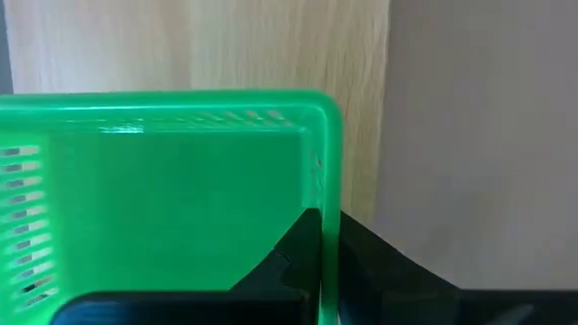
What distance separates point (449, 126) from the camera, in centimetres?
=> Approximately 18.0 centimetres
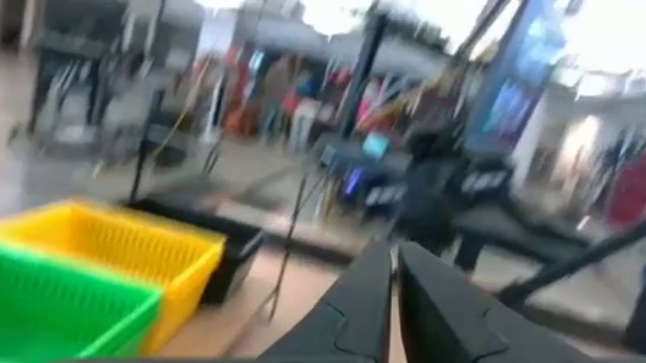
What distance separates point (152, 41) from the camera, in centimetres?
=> Approximately 377.4 centimetres
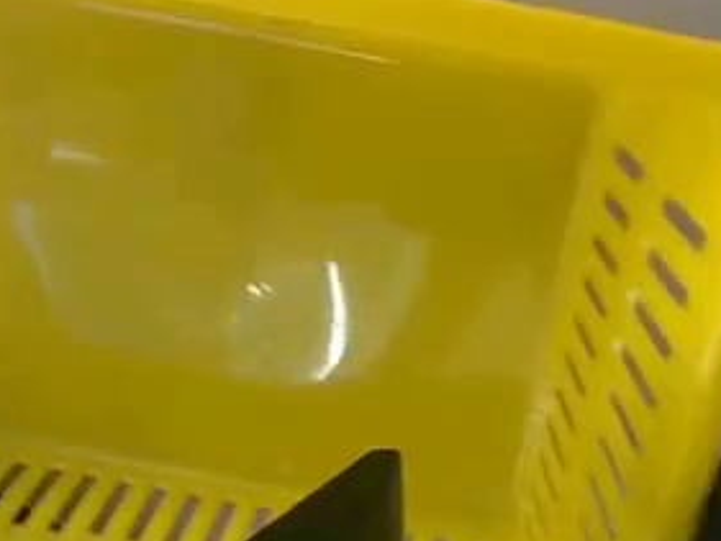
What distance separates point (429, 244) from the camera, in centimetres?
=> Approximately 16.6 centimetres
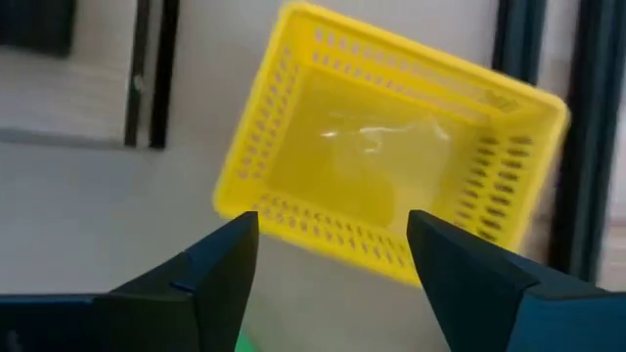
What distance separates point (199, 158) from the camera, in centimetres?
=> Approximately 22.2 centimetres
